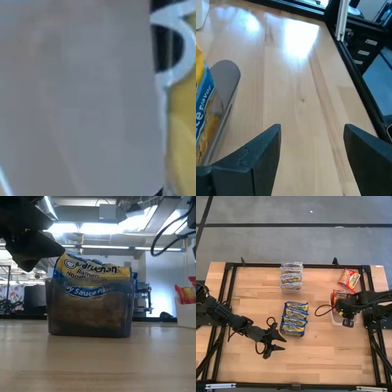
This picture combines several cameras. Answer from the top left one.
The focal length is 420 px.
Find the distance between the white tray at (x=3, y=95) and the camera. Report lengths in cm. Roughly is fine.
17 cm
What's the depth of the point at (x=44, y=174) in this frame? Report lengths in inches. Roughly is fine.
7 in
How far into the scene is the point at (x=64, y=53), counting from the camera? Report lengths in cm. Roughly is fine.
17 cm
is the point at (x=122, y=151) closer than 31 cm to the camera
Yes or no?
yes
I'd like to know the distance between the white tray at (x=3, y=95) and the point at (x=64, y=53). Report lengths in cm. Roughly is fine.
3 cm
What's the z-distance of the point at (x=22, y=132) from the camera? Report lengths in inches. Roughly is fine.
7 in
